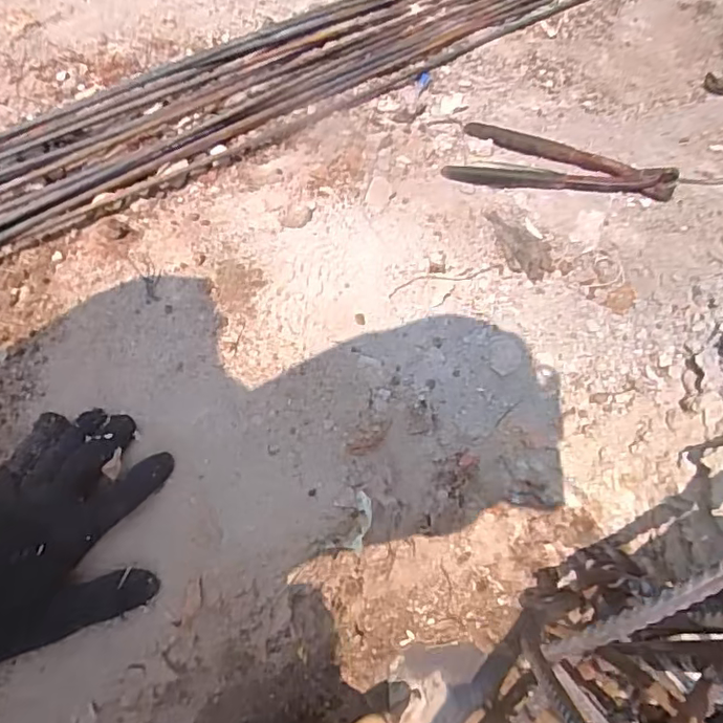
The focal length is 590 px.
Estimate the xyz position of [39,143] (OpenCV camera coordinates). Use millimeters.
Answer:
(-325, -220, 593)

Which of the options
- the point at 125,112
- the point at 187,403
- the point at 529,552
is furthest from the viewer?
the point at 125,112

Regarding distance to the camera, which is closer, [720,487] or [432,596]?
[720,487]

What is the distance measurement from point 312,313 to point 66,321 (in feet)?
0.707

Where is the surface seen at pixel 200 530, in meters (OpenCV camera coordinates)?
(-0.114, 0.120, 0.419)

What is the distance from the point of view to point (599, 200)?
59.5 centimetres

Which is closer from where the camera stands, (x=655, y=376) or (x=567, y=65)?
(x=655, y=376)

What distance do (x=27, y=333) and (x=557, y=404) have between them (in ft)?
1.501

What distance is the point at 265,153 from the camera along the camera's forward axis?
0.650 metres

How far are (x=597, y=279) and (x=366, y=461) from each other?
0.969 ft

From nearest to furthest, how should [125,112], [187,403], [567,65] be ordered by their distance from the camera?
[187,403] < [125,112] < [567,65]

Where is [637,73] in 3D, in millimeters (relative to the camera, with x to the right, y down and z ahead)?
(379, -395, 808)

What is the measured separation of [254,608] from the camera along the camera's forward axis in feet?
1.413

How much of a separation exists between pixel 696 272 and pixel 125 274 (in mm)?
522

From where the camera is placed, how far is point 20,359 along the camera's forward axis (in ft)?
1.596

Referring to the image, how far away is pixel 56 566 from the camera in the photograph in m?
0.370

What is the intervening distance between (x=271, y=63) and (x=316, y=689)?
0.688 m

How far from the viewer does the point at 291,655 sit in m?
0.501

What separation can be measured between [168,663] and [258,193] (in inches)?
17.50

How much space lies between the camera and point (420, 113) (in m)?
0.708

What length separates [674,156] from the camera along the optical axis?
66.0 centimetres

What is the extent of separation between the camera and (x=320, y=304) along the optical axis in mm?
542

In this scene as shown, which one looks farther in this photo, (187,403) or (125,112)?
(125,112)
